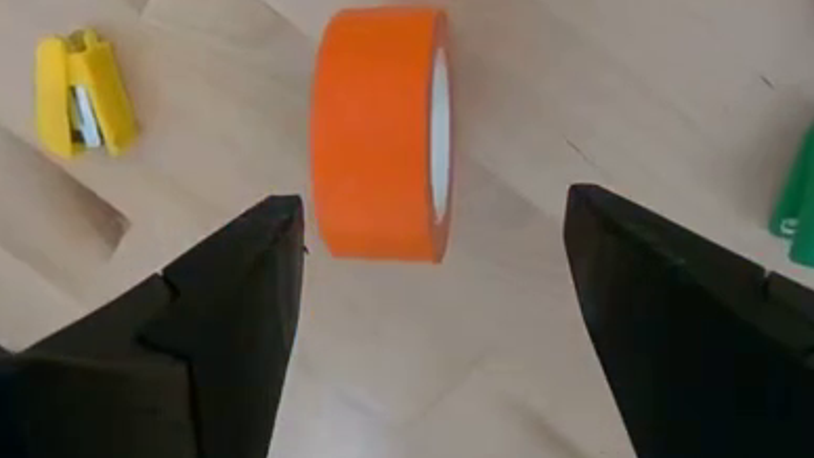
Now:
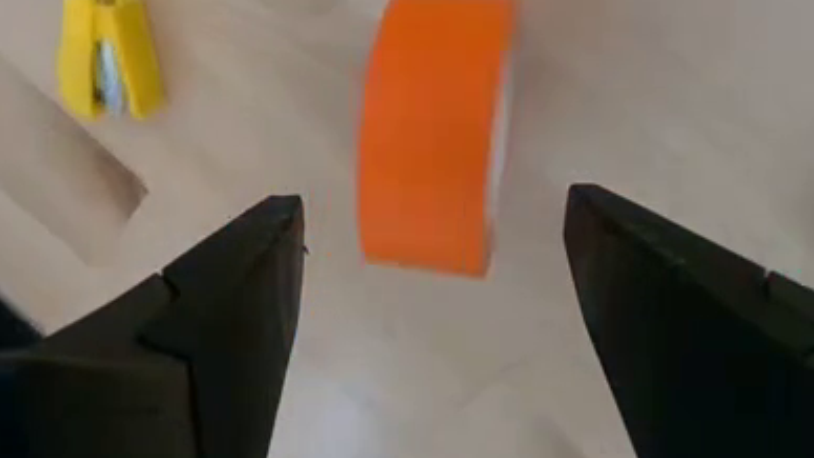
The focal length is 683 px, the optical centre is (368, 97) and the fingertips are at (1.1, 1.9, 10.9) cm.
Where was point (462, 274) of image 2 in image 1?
[422, 263]
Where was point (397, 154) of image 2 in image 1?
[346, 153]
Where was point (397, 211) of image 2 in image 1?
[355, 210]
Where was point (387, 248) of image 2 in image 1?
[350, 246]
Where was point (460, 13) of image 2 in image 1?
[389, 27]
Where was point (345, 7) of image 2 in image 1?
[291, 33]
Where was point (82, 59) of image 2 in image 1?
[59, 105]
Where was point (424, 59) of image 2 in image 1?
[360, 70]
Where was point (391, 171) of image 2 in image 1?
[345, 176]
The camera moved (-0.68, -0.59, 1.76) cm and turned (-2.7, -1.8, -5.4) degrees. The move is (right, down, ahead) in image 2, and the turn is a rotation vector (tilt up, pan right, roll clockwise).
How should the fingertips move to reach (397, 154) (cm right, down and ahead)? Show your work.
In image 1: (346, 153)
Lens distortion: small
Corrected for the turn = (346, 153) rotated by (2.7, 1.8, 5.4) degrees = (364, 119)
Parallax in y = 119 - 154 = -35 px
Pixels from centre = 119 - 97 = 22 px
Depth = (focal length * move down - pixels from centre * move ahead) / parallax = (683 * (-0.59) - 22 * 1.76) / (-35) = (-402.97 - 38.72) / (-35) = -441.69 / (-35) = 12.6 cm
Right of the camera = (x - centre x) * depth / focal length = (397 - 368) * 12.6 / 683 = 0.5 cm
Down from the camera = (y - centre y) * depth / focal length = (154 - 97) * 12.6 / 683 = 1.1 cm
Offset = (right, down, depth) - fingertips = (0.5, 1.1, 12.6) - (1.1, 1.9, 10.9) = (-0.6, -0.8, 1.7) cm
Would closing now pinch that exact spot? no
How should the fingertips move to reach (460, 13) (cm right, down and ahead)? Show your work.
In image 1: (389, 27)
Lens distortion: small
Corrected for the turn = (389, 27) rotated by (2.7, 1.8, 5.4) degrees = (419, -2)
Parallax in x = 419 - 460 = -41 px
Pixels from centre = 419 - 368 = 51 px
Depth = (focal length * move right - pixels from centre * move ahead) / parallax = (683 * (-0.68) - 51 * 1.76) / (-41) = (-464.44 - 89.76) / (-41) = -554.2 / (-41) = 13.5 cm
Right of the camera = (x - centre x) * depth / focal length = (460 - 368) * 13.5 / 683 = 1.8 cm
Down from the camera = (y - centre y) * depth / focal length = (13 - 97) * 13.5 / 683 = -1.7 cm
Offset = (right, down, depth) - fingertips = (1.8, -1.7, 13.5) - (1.1, 1.9, 10.9) = (0.7, -3.6, 2.6) cm
Would closing now pinch that exact spot? no
